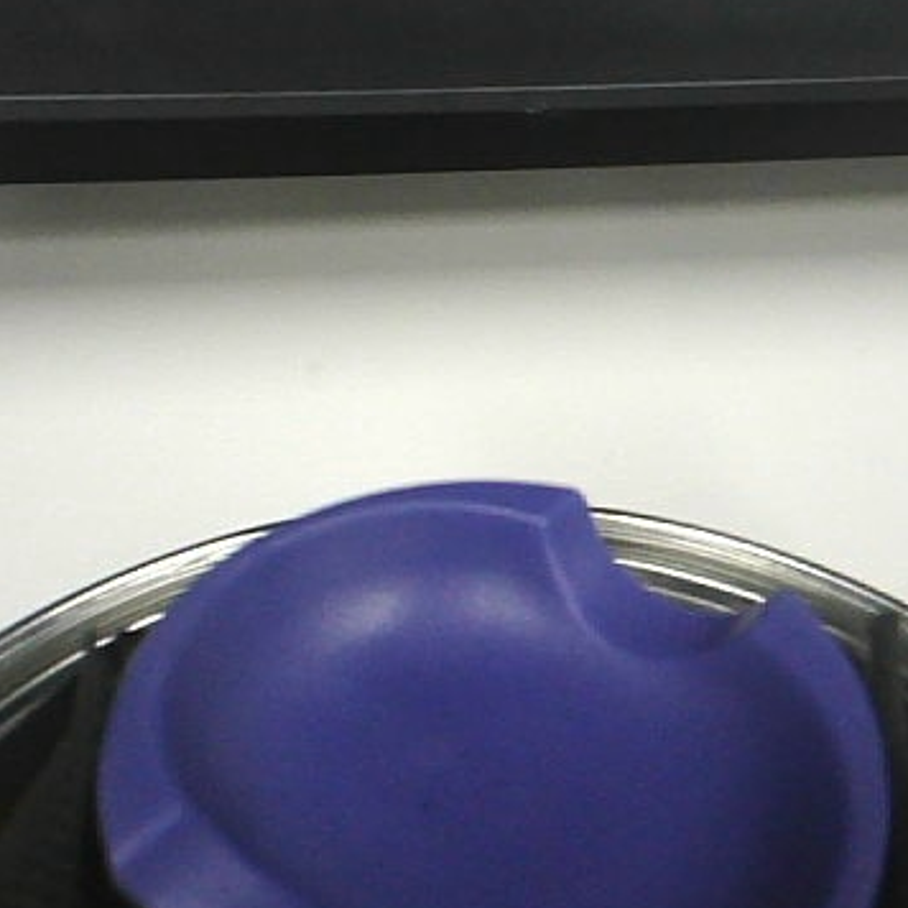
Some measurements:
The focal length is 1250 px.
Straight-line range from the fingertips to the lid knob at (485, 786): 1.3 cm.
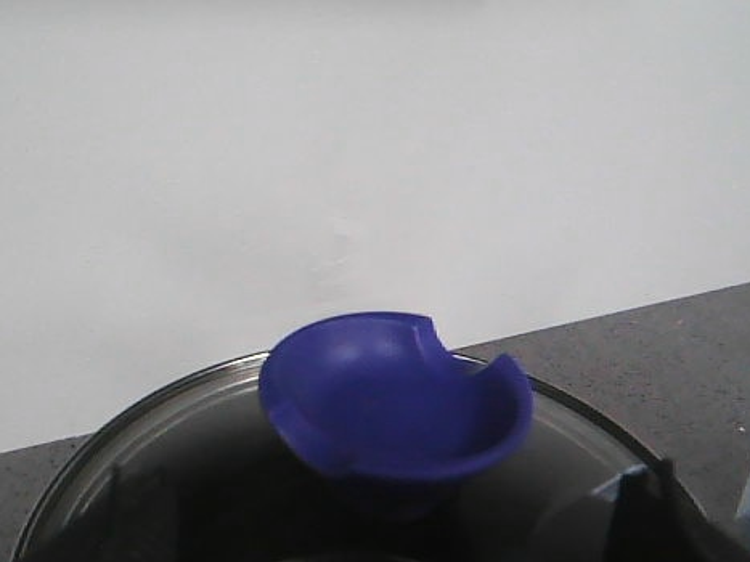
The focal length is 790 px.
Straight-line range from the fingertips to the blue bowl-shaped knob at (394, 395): 6.5 cm.
